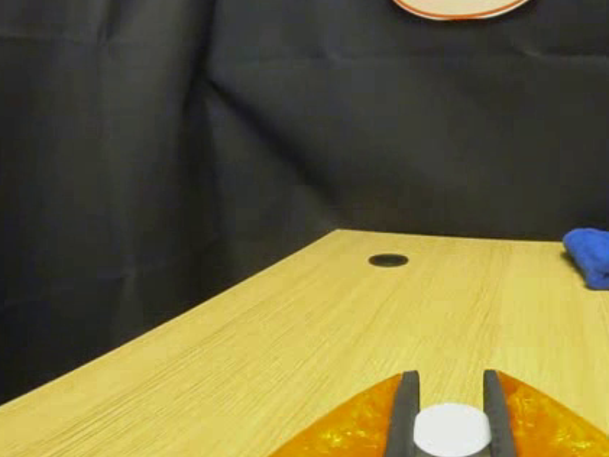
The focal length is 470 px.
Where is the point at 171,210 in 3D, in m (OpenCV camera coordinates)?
(-0.233, -0.030, 0.782)

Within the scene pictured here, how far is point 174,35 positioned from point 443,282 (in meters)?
0.630

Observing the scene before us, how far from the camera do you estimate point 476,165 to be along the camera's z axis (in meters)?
0.688

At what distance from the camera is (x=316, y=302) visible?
0.538 metres

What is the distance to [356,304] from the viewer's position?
528mm

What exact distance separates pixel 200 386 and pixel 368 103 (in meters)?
0.586

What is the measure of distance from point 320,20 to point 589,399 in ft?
2.563

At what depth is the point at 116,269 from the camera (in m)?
0.696

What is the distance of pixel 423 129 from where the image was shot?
719 millimetres

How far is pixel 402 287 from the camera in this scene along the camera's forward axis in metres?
0.573

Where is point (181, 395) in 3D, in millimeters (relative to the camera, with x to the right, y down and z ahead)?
(-107, 151, 347)

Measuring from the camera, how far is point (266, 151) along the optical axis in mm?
866

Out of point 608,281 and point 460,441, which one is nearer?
point 460,441

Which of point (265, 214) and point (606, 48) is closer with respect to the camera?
point (606, 48)

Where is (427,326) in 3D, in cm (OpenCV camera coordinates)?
(12.2, 11.7, 45.9)

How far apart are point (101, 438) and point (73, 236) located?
0.428 m

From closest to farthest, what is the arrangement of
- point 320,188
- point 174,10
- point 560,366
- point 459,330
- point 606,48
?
point 560,366 < point 459,330 < point 606,48 < point 174,10 < point 320,188

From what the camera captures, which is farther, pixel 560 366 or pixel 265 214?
pixel 265 214

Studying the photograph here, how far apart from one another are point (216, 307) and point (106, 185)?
0.299 meters

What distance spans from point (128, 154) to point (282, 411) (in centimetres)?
52.7

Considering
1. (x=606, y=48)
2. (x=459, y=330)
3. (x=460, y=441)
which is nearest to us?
(x=460, y=441)

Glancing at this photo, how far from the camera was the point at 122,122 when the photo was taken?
67.5 centimetres

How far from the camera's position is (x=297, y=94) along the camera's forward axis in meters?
0.805
